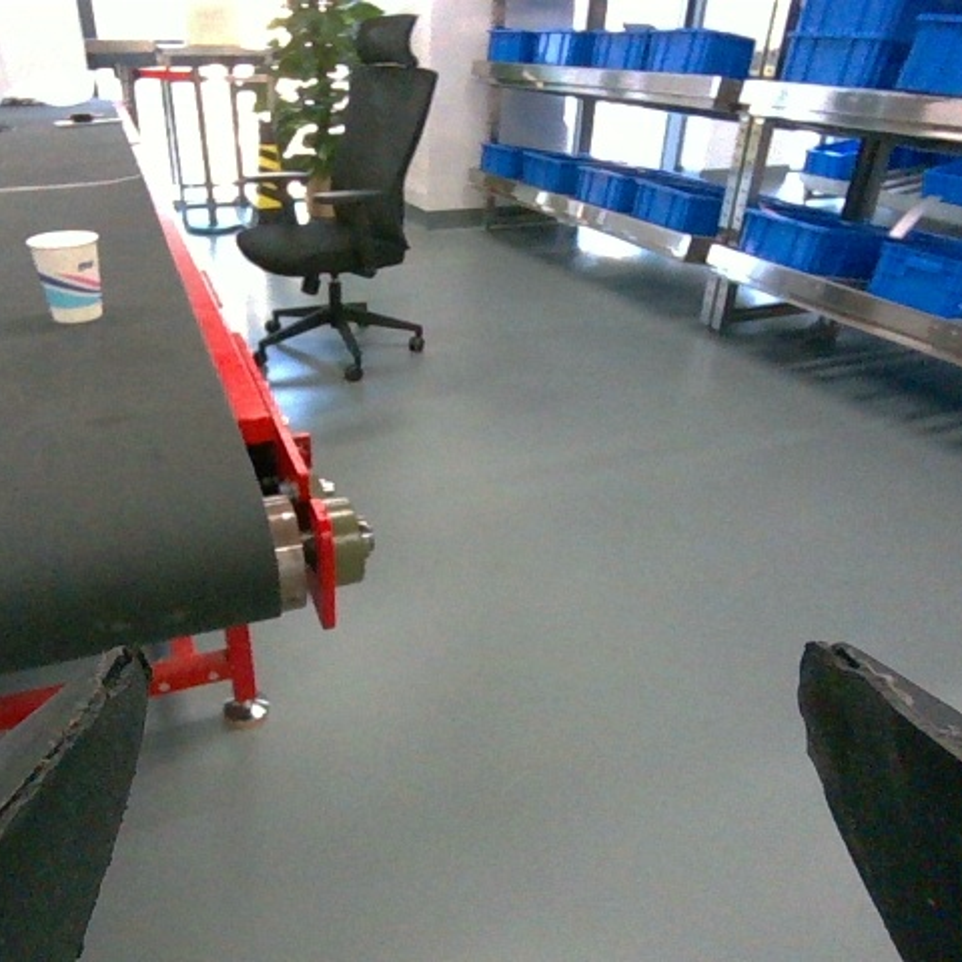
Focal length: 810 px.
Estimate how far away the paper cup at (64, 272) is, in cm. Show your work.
Real size ≈ 9.8 cm
Opposite edges: (61, 231), (68, 320)
Size in the image = sqrt((68 - 61)^2 + (320 - 231)^2) = 89 px
Distance from the camera = focal length * real size / size in the image = 810 * 9.8 / 89 = 89.2 cm
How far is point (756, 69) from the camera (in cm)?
290.5
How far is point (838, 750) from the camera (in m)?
0.092
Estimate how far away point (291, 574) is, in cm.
57.4
